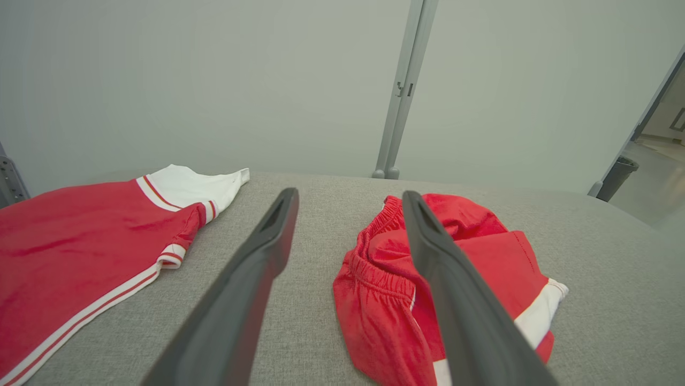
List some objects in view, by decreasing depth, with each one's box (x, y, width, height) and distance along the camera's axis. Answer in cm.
1. dark trash bin: [597, 156, 42, 46], 101.5 cm
2. red and white shirt: [333, 194, 235, 191], 18.3 cm

